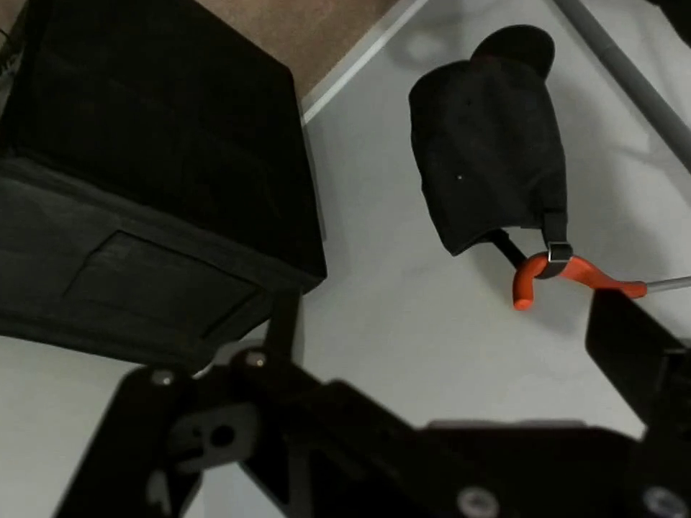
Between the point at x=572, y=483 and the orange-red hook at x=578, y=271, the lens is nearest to the point at x=572, y=483.
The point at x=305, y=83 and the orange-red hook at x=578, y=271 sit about 1251 mm from each other.
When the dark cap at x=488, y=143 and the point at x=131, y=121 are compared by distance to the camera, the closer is the dark cap at x=488, y=143.
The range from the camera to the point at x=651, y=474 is 73 mm.
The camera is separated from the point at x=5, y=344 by 1230 mm.
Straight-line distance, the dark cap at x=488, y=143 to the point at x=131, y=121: 711 mm.
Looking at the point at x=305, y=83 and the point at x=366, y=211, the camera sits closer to the point at x=366, y=211.
